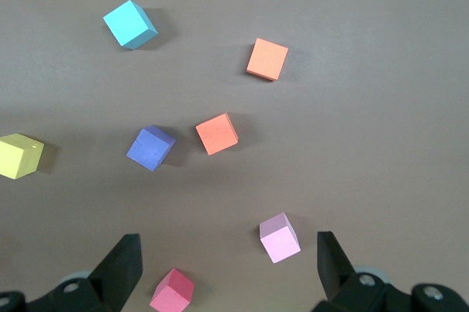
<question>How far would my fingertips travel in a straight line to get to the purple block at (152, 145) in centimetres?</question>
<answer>43.1</answer>
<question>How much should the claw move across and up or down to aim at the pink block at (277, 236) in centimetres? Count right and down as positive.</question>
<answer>+6.9, +19.9</answer>
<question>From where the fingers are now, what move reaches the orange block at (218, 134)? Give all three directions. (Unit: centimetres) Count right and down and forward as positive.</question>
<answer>-4.4, -0.2, +39.3</answer>
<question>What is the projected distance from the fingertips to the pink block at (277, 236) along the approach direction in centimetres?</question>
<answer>39.4</answer>
